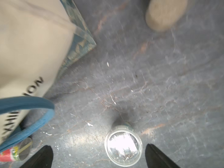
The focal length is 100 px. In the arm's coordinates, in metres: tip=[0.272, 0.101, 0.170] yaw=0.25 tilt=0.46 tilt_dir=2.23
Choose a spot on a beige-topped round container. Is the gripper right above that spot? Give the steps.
Beige-topped round container: at (164, 14)
Where the gripper would land: (112, 110)
Gap right in the image ~ 0.096 m
Gap up in the image ~ 0.179 m
Image right, in the arm's axes = (cos(yaw), sin(yaw)) = (cos(0.25), sin(0.25)) = (0.969, 0.247)
Image up, in the arm's axes = (-sin(yaw), cos(yaw)) = (-0.247, 0.969)
Move = gap right * image right + gap up * image up = 0.096 * (0.969, 0.247) + 0.179 * (-0.247, 0.969) = (0.049, 0.197) m
New position = tip + move = (0.272, 0.101) + (0.049, 0.197) = (0.321, 0.298) m
Length of the move = sqrt(0.049**2 + 0.197**2) = 0.203 m
Lined up (within 0.02 m)? 0.203 >= 0.02, so no
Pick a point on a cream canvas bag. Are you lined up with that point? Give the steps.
Cream canvas bag: at (2, 47)
Where the gripper would land: (112, 110)
Gap right in the image ~ -0.093 m
Gap up in the image ~ 0.088 m
Image right, in the arm's axes = (cos(yaw), sin(yaw)) = (cos(0.25), sin(0.25)) = (0.969, 0.247)
Image up, in the arm's axes = (-sin(yaw), cos(yaw)) = (-0.247, 0.969)
Move = gap right * image right + gap up * image up = -0.093 * (0.969, 0.247) + 0.088 * (-0.247, 0.969) = (-0.112, 0.062) m
New position = tip + move = (0.272, 0.101) + (-0.112, 0.062) = (0.160, 0.163) m
Length of the move = sqrt((-0.112)**2 + 0.062**2) = 0.128 m
Lined up (within 0.02 m)? 0.128 >= 0.02, so no
